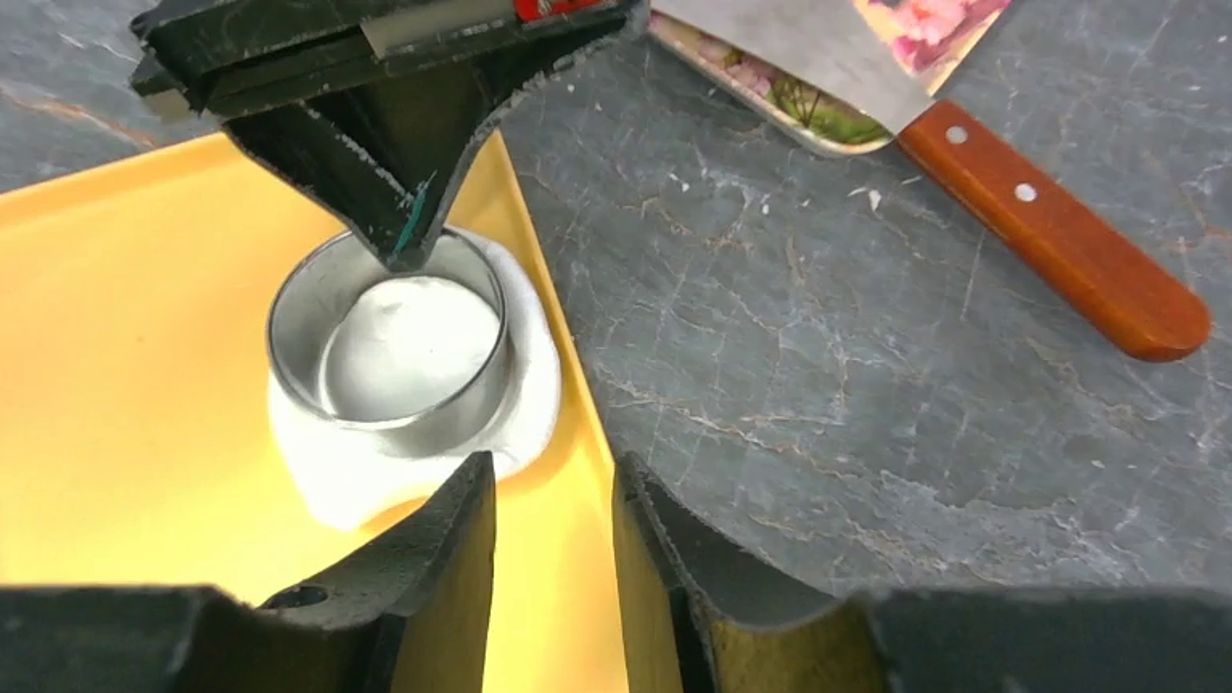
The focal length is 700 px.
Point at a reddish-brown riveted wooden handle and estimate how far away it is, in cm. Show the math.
Location: (1139, 306)
Edge pixels: (915, 121), (1193, 350)
Size in the image = √((1193 - 915)² + (350 - 121)²) = 360 px
True size ≈ 11.3 cm
Distance from the camera = focal length · true size / size in the image = 700 · 11.3 / 360 = 22.0 cm
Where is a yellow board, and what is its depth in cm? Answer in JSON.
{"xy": [84, 288], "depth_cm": 25.2}
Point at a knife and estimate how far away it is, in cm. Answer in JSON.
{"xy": [808, 36], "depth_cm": 26.8}
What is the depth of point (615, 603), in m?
0.230
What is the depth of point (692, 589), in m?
0.077
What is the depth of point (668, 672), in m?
0.077
